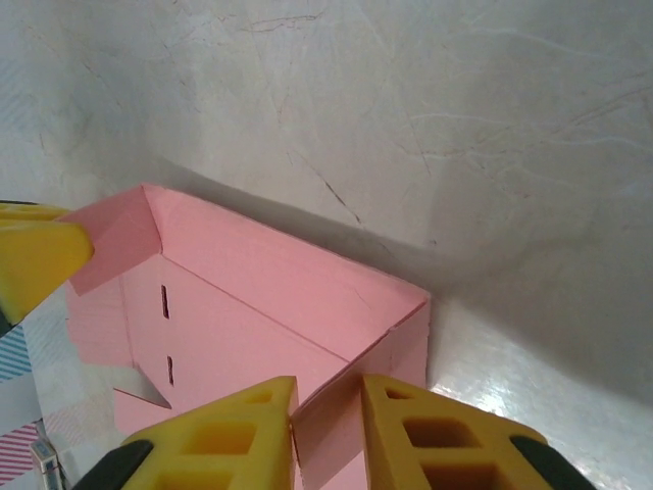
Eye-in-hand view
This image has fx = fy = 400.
Between point (258, 428) and point (182, 22), the one closer to the camera is point (258, 428).
Along the camera's viewing axis, point (383, 396) is 7.8 centimeters out.
Straight-line distance, point (190, 52) to point (578, 149): 14.3 centimeters.
The picture puts point (578, 149) at a depth of 8.1 centimeters.
In this image, the depth of point (534, 127) is roughly 8.5 centimeters.
In the depth comparison of point (190, 52) and point (98, 341), the closer one is point (190, 52).
